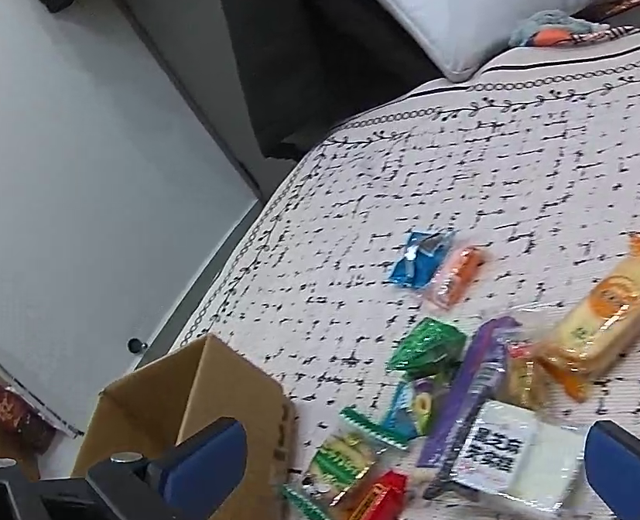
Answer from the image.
Depth of pixel (374, 329) from the viewer in centimetres?
about 46.2 centimeters
For the white packet at (514, 465) and pixel (10, 110), whose distance to the camera is larger?
pixel (10, 110)
The orange biscuit pack at (610, 318) from the white packet at (514, 465), distance in centimetres?
about 10.1 centimeters
I need to know which of the blue packet at (421, 260) and pixel (438, 508) is farther from the camera.
the blue packet at (421, 260)
Camera distance of the orange biscuit pack at (610, 318) in centimetres?
about 28.8 centimeters
What's the camera depth reading for pixel (48, 104) in centimetres?
about 142.8 centimeters
Report the depth value at the red bar at (367, 519). Measure in centimetres.
about 31.2 centimeters
How far are the blue packet at (421, 260) and the red bar at (367, 519) from each other in centimetres?
about 21.7 centimeters
